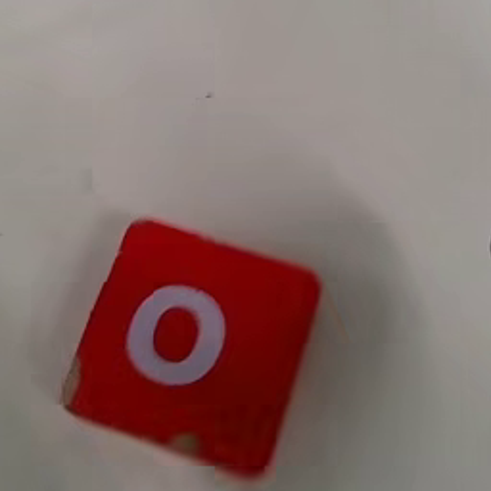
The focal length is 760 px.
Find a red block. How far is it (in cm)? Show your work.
Position in the image: (200, 323)
Endpoints: (92, 311), (294, 378)
Size in the image = sqrt((294 - 92)^2 + (378 - 311)^2) = 213 px
Real size: about 3.3 cm
Distance from the camera = focal length * real size / size in the image = 760 * 3.3 / 213 = 11.8 cm
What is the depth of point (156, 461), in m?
0.121
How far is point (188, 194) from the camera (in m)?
0.137
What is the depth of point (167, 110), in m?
0.145
